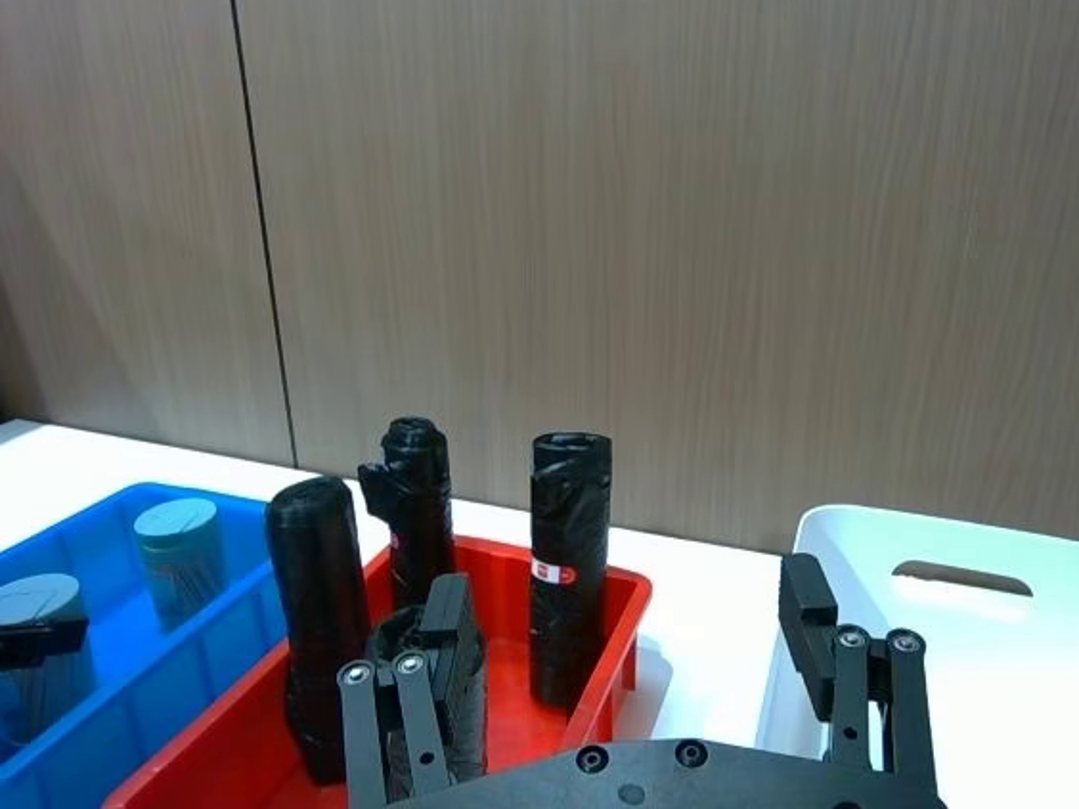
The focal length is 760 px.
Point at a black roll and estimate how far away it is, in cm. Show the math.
Pixel: (571, 463)
Edges: (567, 708), (572, 433)
Size in the image = √((572 - 567)² + (708 - 433)²) = 275 px
Physical size ≈ 16.3 cm
Depth = focal length × physical size / size in the image = 760 × 16.3 / 275 = 45.0 cm
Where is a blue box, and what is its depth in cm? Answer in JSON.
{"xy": [159, 676], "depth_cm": 39.1}
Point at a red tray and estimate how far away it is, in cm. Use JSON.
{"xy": [232, 760], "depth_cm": 36.1}
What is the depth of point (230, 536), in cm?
52.3
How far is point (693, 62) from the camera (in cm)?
52.1
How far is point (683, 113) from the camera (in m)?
0.53
